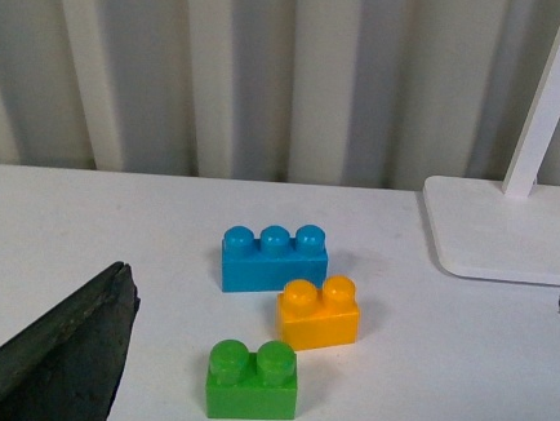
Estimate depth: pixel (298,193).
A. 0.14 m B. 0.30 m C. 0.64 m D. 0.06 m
C
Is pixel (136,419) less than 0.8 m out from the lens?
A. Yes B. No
A
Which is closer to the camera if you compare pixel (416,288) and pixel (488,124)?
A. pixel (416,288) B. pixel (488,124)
A
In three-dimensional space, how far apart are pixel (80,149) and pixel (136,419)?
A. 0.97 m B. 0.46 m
B
